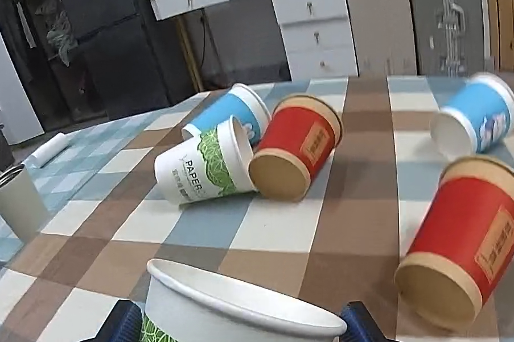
Prompt: Test: the red cup near (x=304, y=130) width greater than 70 mm? Answer yes or no.
Response: No

Prompt: Estimate the camera's range to the red cup near (x=304, y=130). Report lengths in millimetres.
Response: About 289 mm

